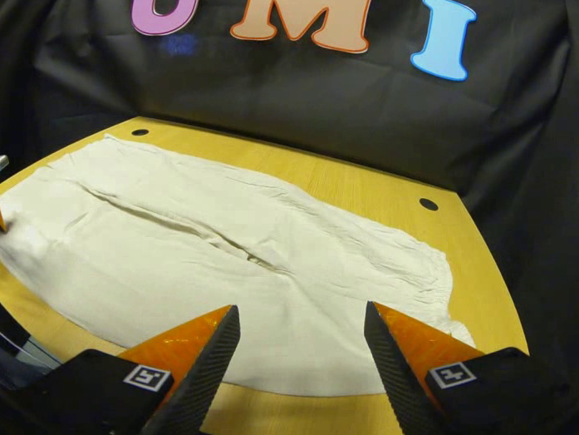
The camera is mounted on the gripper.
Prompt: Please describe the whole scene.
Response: A cream-coloured cloth with some wrinkles and folds is spread over a yellow wooden table. Behind it hangs a black sheet with large colourful letters on it, cut off by the top of the photo. Two gripper fingers with orange parts and black-and-white markers reach in from the bottom.

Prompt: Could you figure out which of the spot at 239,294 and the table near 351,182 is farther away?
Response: the table near 351,182

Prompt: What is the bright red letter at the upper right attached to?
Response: The letter at the upper right is blue, not red, and it is on the black sheet.

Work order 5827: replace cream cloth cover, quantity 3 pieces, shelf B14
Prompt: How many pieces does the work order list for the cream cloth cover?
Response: The work order lists 3 pieces.

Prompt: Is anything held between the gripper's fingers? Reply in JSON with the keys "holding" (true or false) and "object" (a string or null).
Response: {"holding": false, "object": null}

